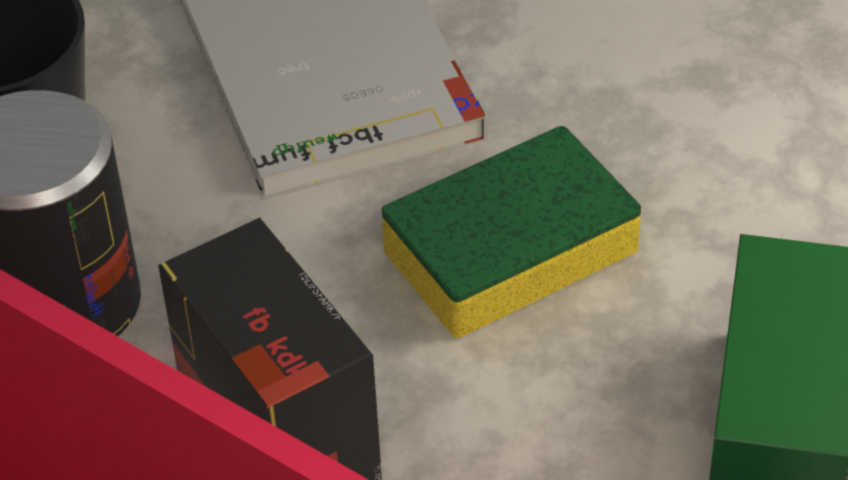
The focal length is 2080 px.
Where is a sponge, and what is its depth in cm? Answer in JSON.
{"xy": [510, 230], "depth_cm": 97.3}
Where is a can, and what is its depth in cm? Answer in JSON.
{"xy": [65, 207], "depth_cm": 89.6}
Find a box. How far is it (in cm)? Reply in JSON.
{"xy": [273, 344], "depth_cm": 84.5}
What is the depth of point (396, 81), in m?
1.068
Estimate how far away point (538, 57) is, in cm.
110.2
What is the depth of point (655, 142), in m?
1.056
